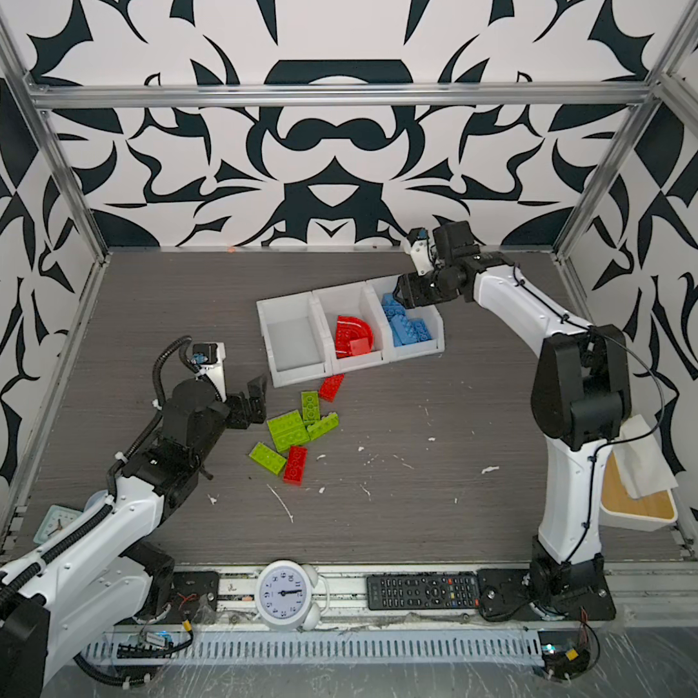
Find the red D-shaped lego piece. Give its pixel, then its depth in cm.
(352, 336), 103.8 cm
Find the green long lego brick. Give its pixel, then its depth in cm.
(310, 399), 94.8 cm
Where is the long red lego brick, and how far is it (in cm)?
(329, 389), 97.9 cm
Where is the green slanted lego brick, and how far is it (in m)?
(328, 424), 0.929 m
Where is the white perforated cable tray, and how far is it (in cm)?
(465, 642), 72.3 cm
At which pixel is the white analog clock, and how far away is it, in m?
(283, 596), 0.730 m
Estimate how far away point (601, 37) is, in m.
0.89
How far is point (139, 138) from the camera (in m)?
1.04
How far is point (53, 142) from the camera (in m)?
1.03
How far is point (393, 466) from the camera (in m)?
0.90
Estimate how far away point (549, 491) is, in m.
0.65
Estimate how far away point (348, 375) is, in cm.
100.4
